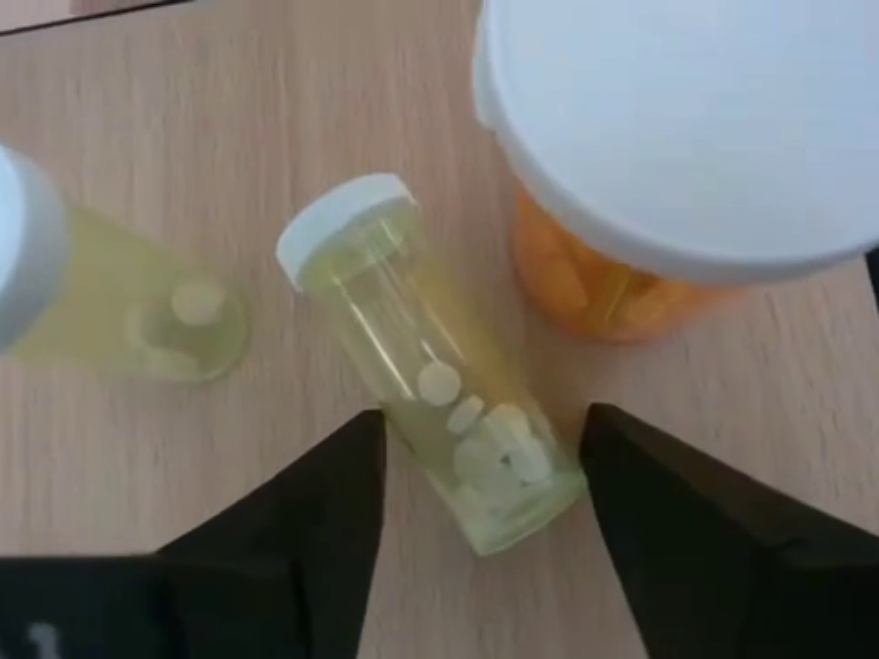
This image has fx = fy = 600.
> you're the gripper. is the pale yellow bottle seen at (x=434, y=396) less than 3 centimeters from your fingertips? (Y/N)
Y
